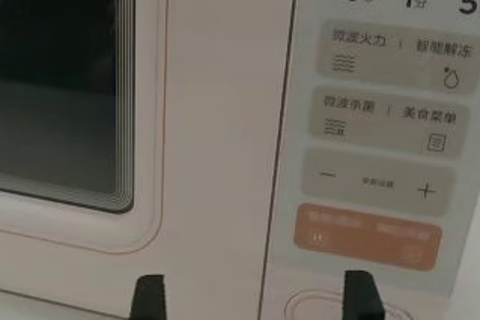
Give the true size of the button at (385, 184) along its longest axis.
About 5.8 centimetres.

From the camera, how far is the button at (385, 184)?
About 23.7 centimetres.

